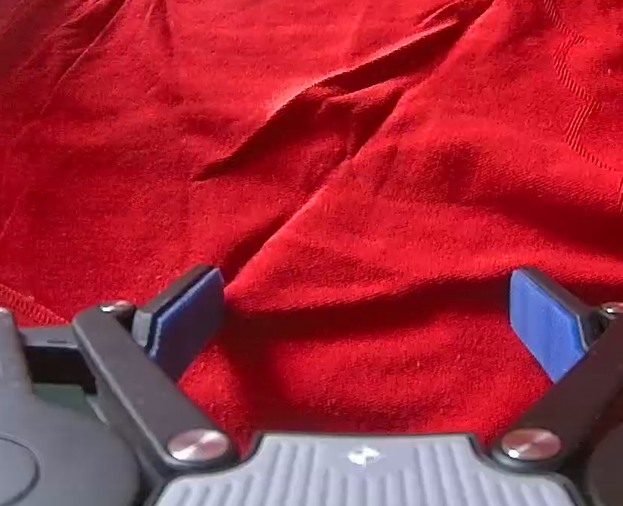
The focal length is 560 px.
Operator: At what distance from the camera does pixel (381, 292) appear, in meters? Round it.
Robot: 0.16m.
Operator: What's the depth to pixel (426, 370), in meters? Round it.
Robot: 0.15m.
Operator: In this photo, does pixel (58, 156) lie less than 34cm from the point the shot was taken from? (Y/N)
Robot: Y.
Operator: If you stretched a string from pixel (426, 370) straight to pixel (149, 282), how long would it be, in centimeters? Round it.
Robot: 9cm.
